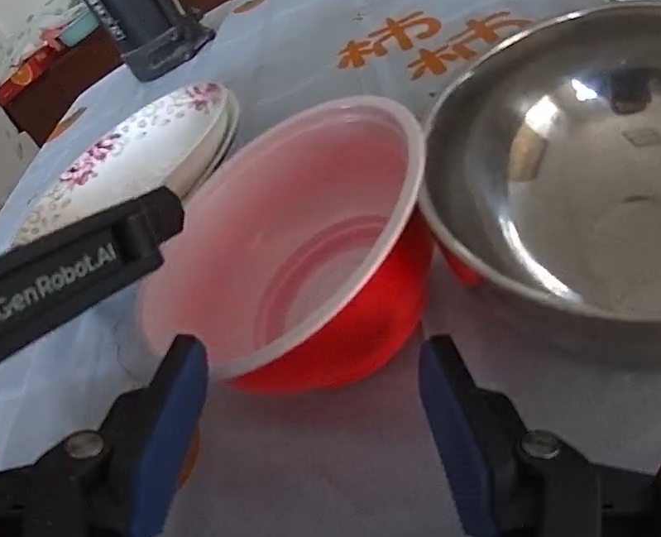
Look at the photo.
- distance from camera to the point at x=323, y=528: 14.2 centimeters
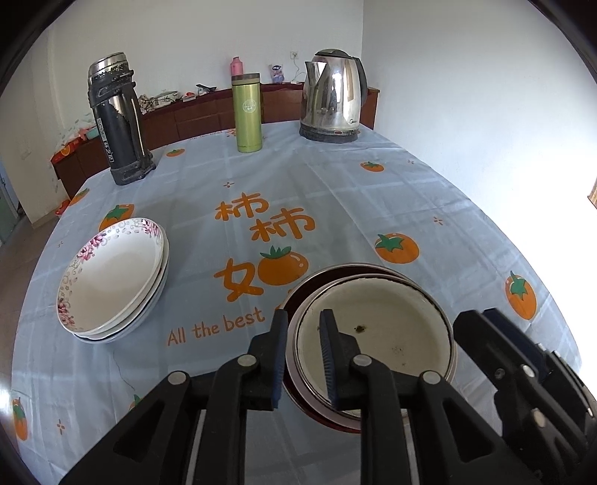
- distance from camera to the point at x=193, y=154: 49.0 centimeters
